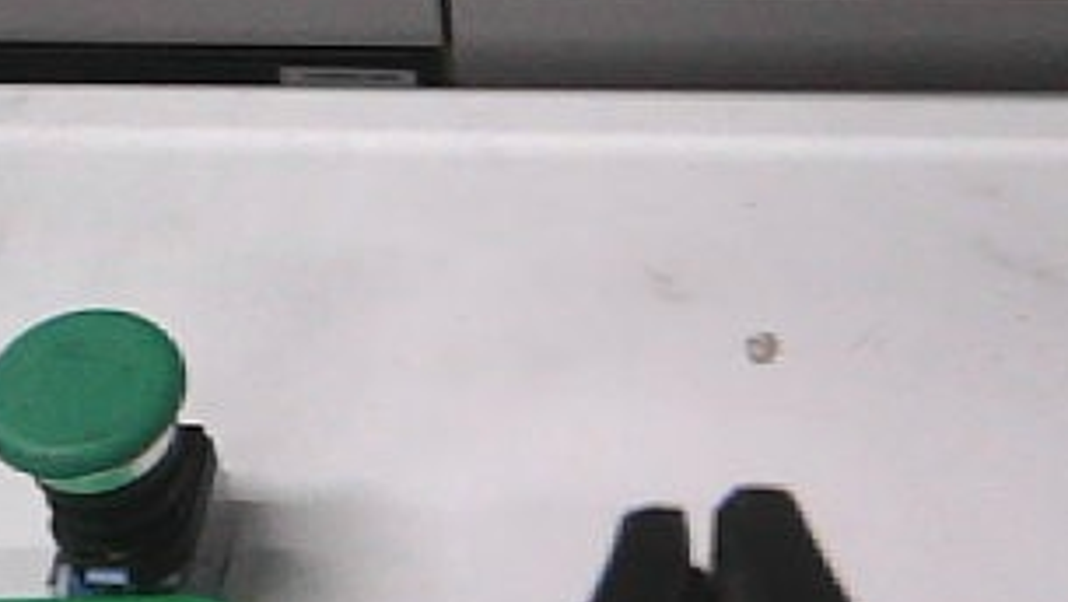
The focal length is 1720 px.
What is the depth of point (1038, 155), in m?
0.502
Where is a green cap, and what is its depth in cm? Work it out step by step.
Pixel: (89, 386)
Endpoints: (36, 479), (128, 313)
Size in pixels = √((128 − 36)² + (479 − 313)²) = 190 px
Actual size ≈ 3.8 cm
Distance = focal length × actual size / size in pixels = 1720 × 3.8 / 190 = 34.4 cm
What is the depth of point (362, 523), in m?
0.407
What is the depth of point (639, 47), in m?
0.511
